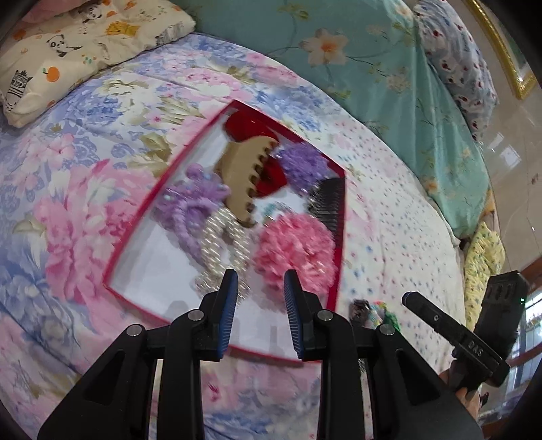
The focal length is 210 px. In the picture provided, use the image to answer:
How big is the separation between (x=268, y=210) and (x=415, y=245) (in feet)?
1.331

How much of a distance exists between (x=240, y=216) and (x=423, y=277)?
0.445 m

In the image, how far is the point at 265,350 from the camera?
0.175 metres

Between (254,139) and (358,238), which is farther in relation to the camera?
(358,238)

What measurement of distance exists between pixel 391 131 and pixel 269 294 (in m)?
0.544

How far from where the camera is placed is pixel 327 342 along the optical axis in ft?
0.214

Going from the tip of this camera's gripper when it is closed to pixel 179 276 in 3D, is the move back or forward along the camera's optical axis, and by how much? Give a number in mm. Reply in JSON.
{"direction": "forward", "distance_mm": 39}

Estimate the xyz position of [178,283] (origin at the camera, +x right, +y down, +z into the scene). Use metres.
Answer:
(-0.071, 0.054, 0.166)

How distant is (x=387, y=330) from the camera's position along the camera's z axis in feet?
0.210

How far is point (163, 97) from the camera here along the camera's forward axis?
0.243 metres

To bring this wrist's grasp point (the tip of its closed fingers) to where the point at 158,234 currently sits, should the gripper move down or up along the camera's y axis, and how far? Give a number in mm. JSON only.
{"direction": "up", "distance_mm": 23}

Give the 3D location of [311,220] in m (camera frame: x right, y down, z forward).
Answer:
(0.054, -0.002, 0.217)

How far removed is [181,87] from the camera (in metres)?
0.267

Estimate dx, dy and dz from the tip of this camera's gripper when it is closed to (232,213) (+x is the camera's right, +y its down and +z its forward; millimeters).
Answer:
(-26, -43, 64)

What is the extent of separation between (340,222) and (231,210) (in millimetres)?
146

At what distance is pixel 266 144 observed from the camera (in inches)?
9.20

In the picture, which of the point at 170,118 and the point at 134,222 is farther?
the point at 170,118

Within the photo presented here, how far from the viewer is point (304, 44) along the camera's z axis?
1.080ft

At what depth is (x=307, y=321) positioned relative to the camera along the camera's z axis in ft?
0.248

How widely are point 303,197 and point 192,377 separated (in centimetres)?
26.2

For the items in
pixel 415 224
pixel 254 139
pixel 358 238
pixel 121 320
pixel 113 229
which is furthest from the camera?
pixel 415 224

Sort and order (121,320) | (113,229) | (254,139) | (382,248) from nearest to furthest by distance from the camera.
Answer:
(121,320) → (113,229) → (254,139) → (382,248)

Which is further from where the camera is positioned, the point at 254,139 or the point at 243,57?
the point at 243,57

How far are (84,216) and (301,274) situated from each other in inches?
8.29

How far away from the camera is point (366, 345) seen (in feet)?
0.209

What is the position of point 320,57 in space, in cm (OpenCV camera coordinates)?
(13.3, -36.8, 34.6)

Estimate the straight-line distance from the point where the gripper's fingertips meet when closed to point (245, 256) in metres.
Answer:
0.065
